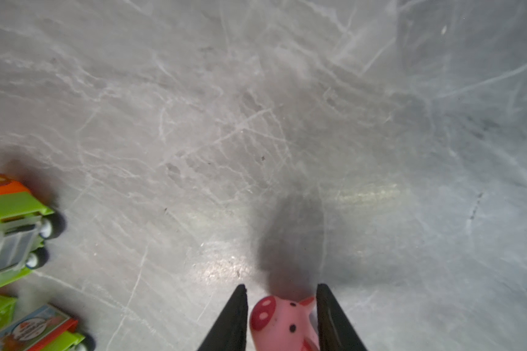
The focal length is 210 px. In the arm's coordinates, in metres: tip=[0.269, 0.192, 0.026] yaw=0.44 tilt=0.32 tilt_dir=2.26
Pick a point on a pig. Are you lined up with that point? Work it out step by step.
Pig: pixel (284, 330)
Going straight down, the gripper lands at: (283, 295)
Gap right in the picture: about 0.001 m
Gap up in the picture: about -0.007 m
Picture right, in the arm's axes = (cos(yaw), sin(yaw)) = (cos(0.44), sin(0.44)) = (0.905, 0.426)
Picture up, in the arm's axes = (-sin(yaw), cos(yaw)) = (-0.426, 0.905)
Move = gap right * picture right + gap up * picture up = 0.001 * (0.905, 0.426) + (-0.007) * (-0.426, 0.905) = (0.004, -0.006) m
Goal = tip + move = (0.269, 0.192) + (0.004, -0.006) = (0.273, 0.186) m
Distance to move = sqrt(0.004^2 + (-0.006)^2) = 0.007 m
Lined up (within 0.02 m)? 0.007 < 0.02, so yes
